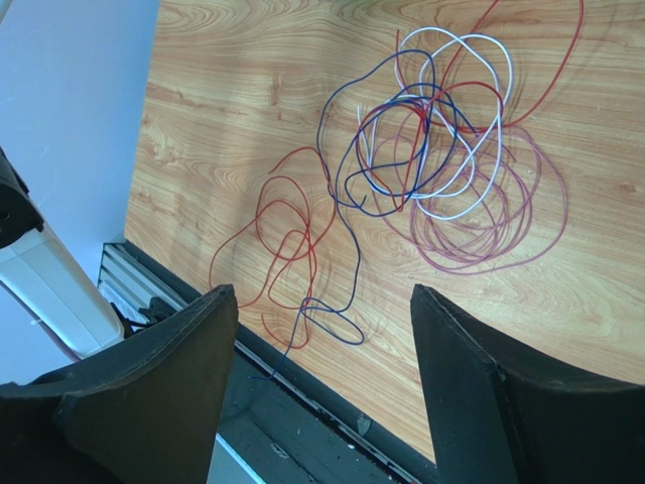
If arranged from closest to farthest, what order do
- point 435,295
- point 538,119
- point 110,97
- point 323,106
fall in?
point 435,295, point 538,119, point 323,106, point 110,97

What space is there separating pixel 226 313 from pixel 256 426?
1.451 ft

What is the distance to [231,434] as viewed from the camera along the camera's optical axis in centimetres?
55.3

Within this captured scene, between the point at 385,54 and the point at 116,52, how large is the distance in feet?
1.650

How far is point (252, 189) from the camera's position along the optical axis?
533mm

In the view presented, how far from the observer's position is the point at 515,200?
329 mm

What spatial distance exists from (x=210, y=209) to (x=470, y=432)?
54.6 centimetres

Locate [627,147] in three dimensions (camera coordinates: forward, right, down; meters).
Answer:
(0.282, 0.201, -0.062)

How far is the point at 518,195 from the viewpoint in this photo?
0.328 metres

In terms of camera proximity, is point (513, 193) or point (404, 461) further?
point (404, 461)

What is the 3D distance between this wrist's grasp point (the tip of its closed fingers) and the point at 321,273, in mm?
311

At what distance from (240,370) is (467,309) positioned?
0.313 meters

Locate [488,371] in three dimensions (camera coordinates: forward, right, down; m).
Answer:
(0.076, 0.029, 0.023)

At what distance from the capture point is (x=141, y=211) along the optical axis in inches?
28.47

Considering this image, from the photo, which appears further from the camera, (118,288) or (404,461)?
(118,288)

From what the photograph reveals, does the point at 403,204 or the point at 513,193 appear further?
the point at 403,204

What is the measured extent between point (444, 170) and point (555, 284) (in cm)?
12.5

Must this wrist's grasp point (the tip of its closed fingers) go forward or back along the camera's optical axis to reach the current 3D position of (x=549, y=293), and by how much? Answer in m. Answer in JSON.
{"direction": "forward", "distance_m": 0.165}

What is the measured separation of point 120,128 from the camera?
741 mm

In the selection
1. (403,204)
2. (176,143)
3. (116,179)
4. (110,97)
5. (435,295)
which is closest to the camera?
(435,295)

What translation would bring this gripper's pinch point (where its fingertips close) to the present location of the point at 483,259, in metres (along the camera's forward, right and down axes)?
(0.196, 0.129, -0.003)

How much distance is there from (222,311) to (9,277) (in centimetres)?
35.2

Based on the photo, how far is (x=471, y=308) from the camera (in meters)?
0.353

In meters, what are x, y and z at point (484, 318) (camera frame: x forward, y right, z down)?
(0.346, 0.129, 0.061)

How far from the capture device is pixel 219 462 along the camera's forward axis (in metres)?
0.574

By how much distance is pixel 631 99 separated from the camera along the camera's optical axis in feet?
0.920

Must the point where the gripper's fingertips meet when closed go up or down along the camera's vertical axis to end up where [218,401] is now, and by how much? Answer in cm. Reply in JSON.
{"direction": "down", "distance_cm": 2.8}
